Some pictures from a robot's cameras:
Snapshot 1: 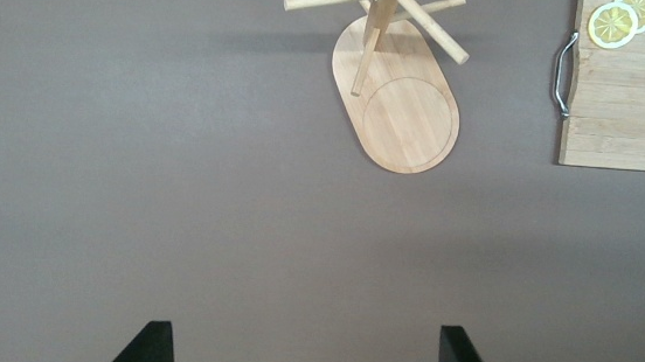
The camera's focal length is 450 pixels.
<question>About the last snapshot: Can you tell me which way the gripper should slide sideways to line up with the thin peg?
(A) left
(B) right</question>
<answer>B</answer>
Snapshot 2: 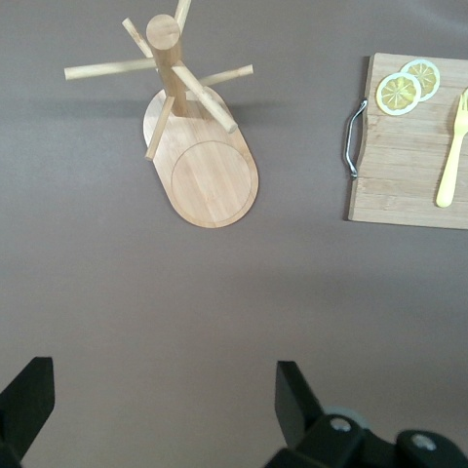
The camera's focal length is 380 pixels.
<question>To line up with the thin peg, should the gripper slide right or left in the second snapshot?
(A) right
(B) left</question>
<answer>B</answer>
